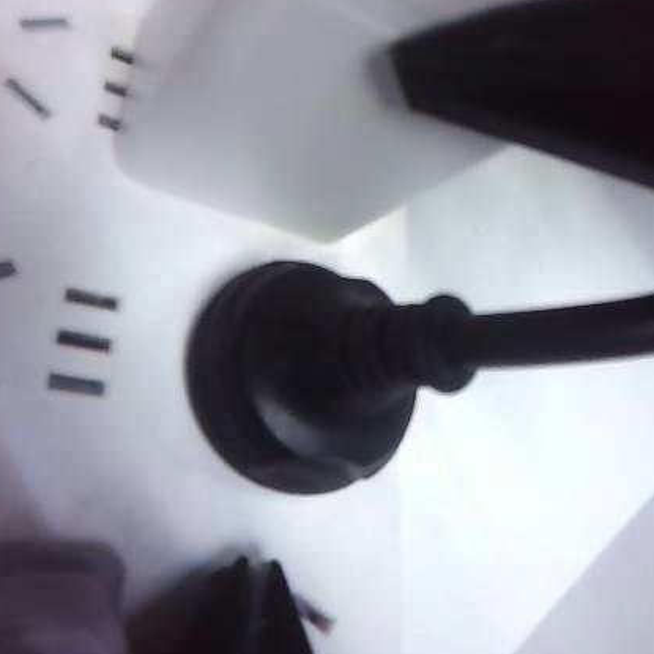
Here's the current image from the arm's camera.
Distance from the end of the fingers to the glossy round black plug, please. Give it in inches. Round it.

approx. 1 inch

